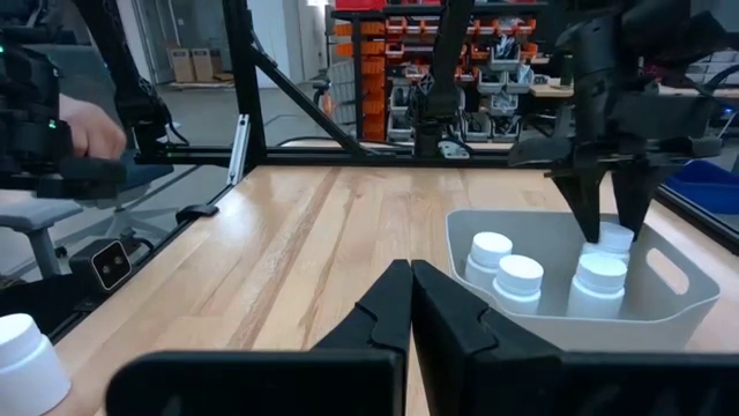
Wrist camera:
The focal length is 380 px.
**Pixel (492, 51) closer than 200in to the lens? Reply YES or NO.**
YES

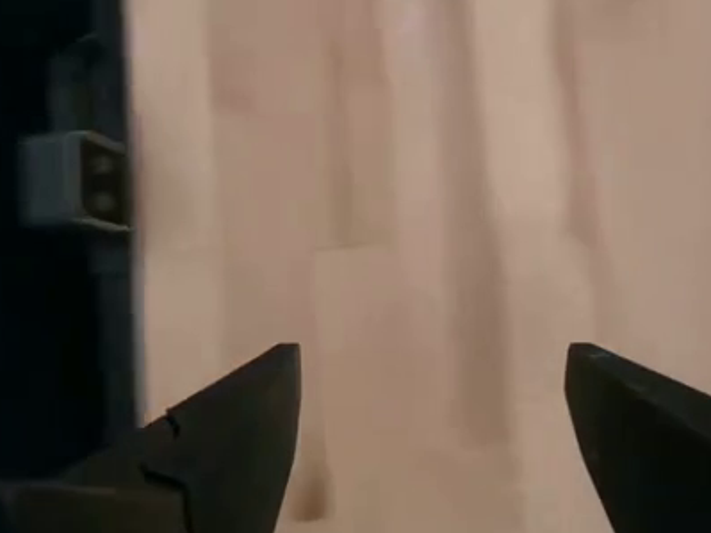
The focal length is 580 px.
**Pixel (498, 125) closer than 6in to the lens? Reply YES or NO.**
NO

